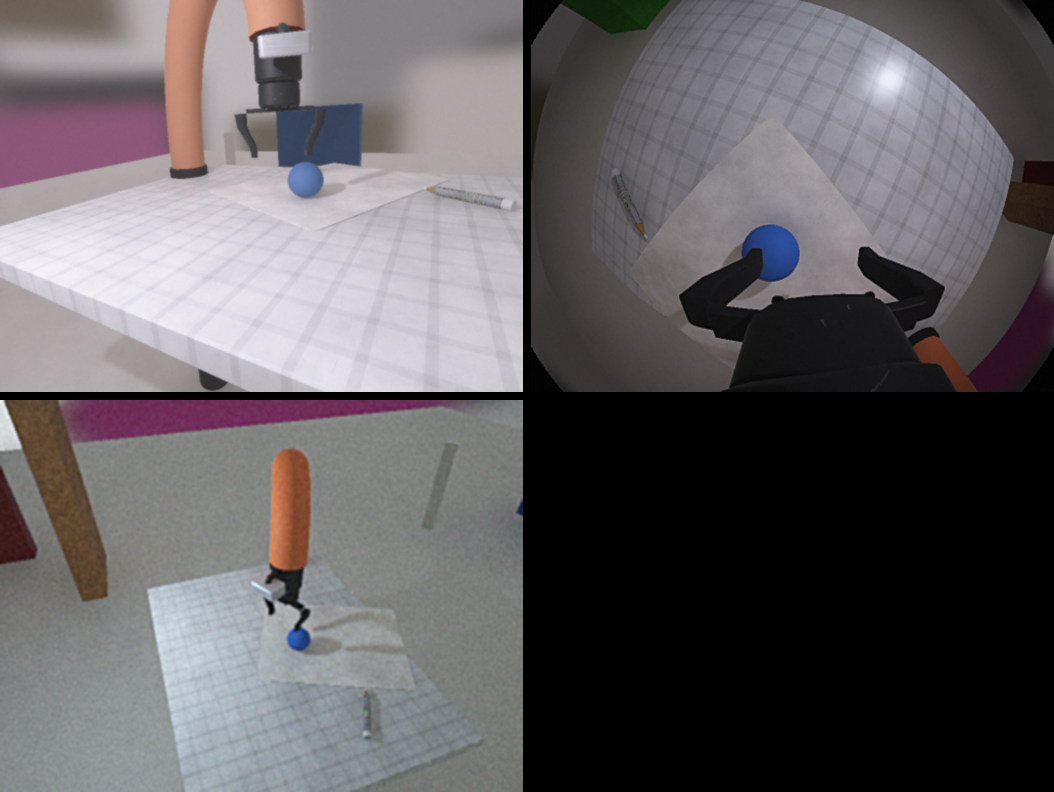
Prompt: What's the depth of the point at (954, 312) in this frame? Tell me briefly.
Response: 90.0 centimetres from the camera.

Prompt: Give me the range from the camera to the ball at pixel (773, 250). Tell me briefly.
Response: About 15.1 centimetres from the camera.

Prompt: Distance between the point at (952, 181) and the point at (679, 198) please
Answer in a sentence.
Response: The distance is about 36.2 centimetres.

